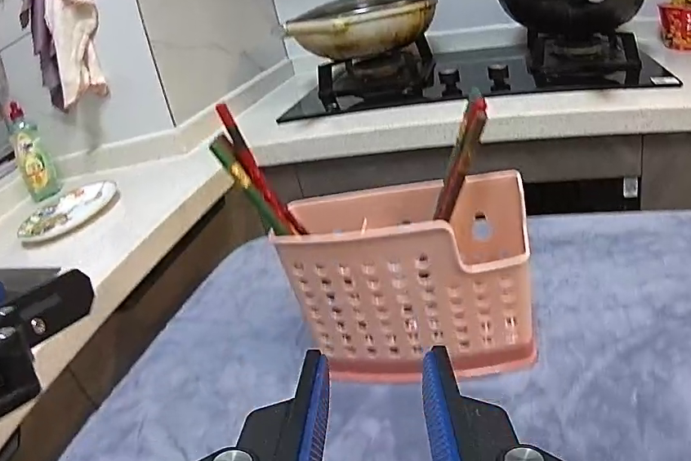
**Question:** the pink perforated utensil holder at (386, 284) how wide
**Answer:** About 179 millimetres

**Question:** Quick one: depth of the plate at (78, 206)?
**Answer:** About 783 millimetres

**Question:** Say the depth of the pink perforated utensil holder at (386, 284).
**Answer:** About 365 millimetres

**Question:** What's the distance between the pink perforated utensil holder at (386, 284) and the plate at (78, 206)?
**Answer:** About 683 millimetres

